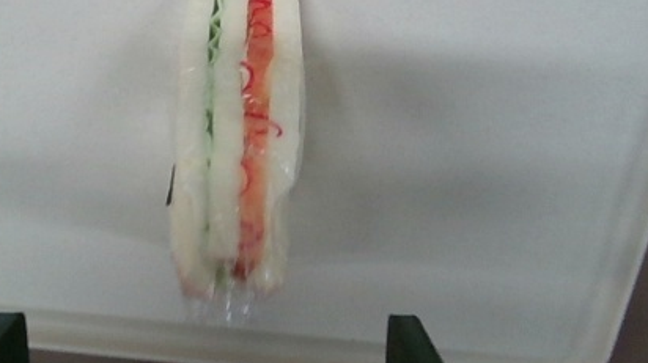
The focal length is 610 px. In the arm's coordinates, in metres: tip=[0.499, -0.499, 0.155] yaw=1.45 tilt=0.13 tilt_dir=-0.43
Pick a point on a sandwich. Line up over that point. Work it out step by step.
Sandwich: pixel (238, 135)
Going straight down, the gripper lands at: (229, 224)
Offset right in the image: about 0.003 m
Offset up in the image: about 0.031 m
Image right, in the arm's axes = (cos(yaw), sin(yaw)) = (cos(1.45), sin(1.45)) = (0.121, 0.993)
Image up, in the arm's axes = (-sin(yaw), cos(yaw)) = (-0.993, 0.121)
Move = offset right * image right + offset up * image up = 0.003 * (0.121, 0.993) + 0.031 * (-0.993, 0.121) = (-0.030, 0.007) m
Target = tip + move = (0.499, -0.499) + (-0.030, 0.007) = (0.469, -0.492) m
Length of the move = sqrt((-0.030)^2 + 0.007^2) = 0.031 m
Lined up before the move (within 0.02 m)? 0.031 >= 0.02, so no
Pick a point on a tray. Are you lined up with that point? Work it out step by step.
Tray: pixel (507, 57)
Going straight down, the gripper lands at: (229, 224)
Offset right in the image: about 0.125 m
Offset up in the image: about 0.045 m
Image right, in the arm's axes = (cos(yaw), sin(yaw)) = (cos(1.45), sin(1.45)) = (0.121, 0.993)
Image up, in the arm's axes = (-sin(yaw), cos(yaw)) = (-0.993, 0.121)
Move = offset right * image right + offset up * image up = 0.125 * (0.121, 0.993) + 0.045 * (-0.993, 0.121) = (-0.030, 0.130) m
Target = tip + move = (0.499, -0.499) + (-0.030, 0.130) = (0.469, -0.369) m
Length of the move = sqrt((-0.030)^2 + 0.130^2) = 0.133 m
Lined up (within 0.02 m)? 0.133 >= 0.02, so no
